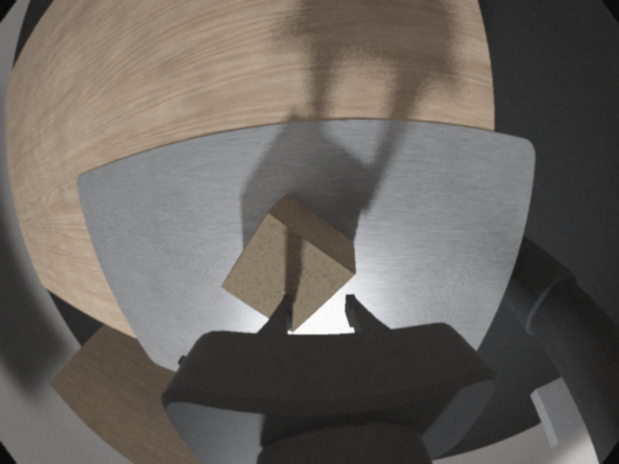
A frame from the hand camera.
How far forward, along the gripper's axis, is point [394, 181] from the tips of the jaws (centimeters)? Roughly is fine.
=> approx. 2 cm
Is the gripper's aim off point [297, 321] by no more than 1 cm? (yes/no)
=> no
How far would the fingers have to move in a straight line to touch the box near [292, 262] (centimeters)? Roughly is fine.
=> approx. 3 cm
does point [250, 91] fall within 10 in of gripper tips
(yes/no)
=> yes
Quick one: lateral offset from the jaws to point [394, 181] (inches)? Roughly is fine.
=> 2 in right
